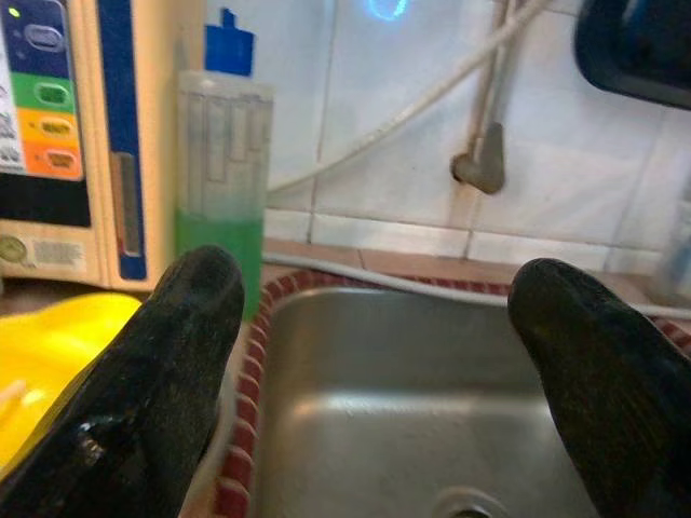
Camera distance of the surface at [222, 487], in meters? 0.205 m
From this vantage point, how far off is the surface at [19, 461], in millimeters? 54 mm
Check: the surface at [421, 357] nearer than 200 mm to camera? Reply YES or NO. NO
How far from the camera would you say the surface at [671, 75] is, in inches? 17.1 in
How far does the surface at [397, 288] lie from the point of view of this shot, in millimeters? 441 mm
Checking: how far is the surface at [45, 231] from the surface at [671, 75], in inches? 22.4 in
